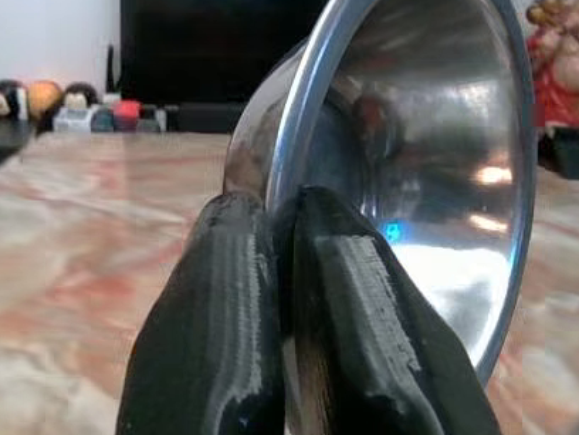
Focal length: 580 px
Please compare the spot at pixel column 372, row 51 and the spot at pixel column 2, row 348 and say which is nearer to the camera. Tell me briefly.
It looks like the spot at pixel column 372, row 51 is nearer.
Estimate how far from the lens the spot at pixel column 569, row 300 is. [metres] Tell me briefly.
Looks like 0.473 m.
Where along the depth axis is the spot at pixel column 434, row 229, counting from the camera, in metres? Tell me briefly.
Roughly 0.186 m.
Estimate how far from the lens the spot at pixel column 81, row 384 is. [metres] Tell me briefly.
Approximately 0.325 m.
